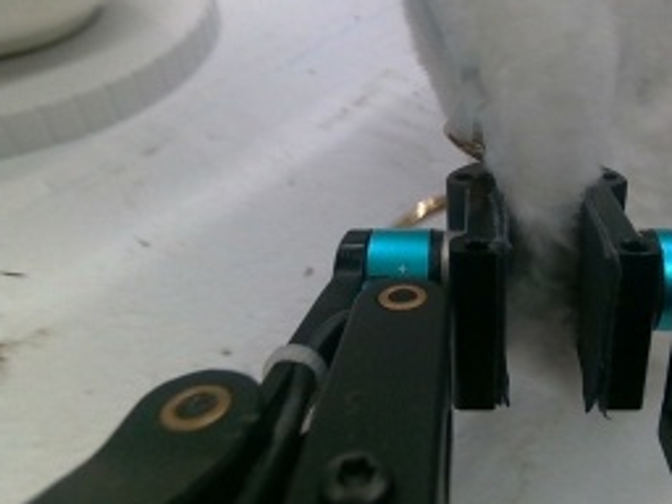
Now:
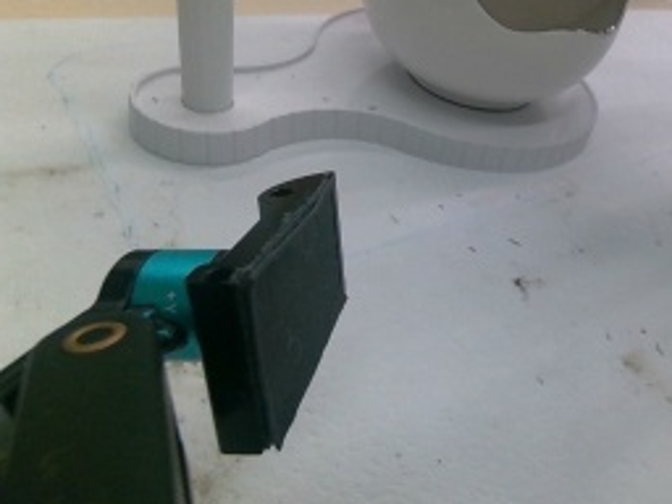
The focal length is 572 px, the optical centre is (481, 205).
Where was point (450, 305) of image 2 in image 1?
out of view
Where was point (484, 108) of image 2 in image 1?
out of view
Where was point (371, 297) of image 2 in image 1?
out of view
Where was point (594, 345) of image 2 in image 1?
[121, 417]
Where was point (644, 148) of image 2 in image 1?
[303, 38]
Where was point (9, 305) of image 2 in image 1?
out of view
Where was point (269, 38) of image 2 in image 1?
out of view
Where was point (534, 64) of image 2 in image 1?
out of view
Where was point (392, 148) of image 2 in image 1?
out of view
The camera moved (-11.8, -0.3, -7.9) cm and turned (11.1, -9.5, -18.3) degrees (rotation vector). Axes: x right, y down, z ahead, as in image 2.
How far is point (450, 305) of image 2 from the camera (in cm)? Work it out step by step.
In image 1: out of view, so can't triangulate
Depth ≈ 20.8 cm
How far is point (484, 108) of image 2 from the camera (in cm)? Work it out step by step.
In image 1: out of view, so can't triangulate
Depth ≈ 29.8 cm
